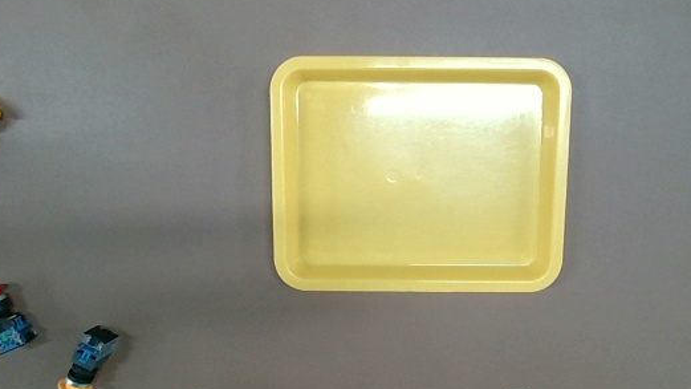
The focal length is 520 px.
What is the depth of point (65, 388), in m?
0.615
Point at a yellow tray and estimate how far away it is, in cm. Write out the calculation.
Position in the image: (419, 166)
Endpoints: (274, 173), (566, 175)
Size in the image = √((566 − 274)² + (175 − 173)²) = 292 px
Real size ≈ 33.1 cm
Depth = focal length × real size / size in the image = 520 × 33.1 / 292 = 58.9 cm
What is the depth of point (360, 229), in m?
0.615
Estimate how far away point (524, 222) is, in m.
0.611
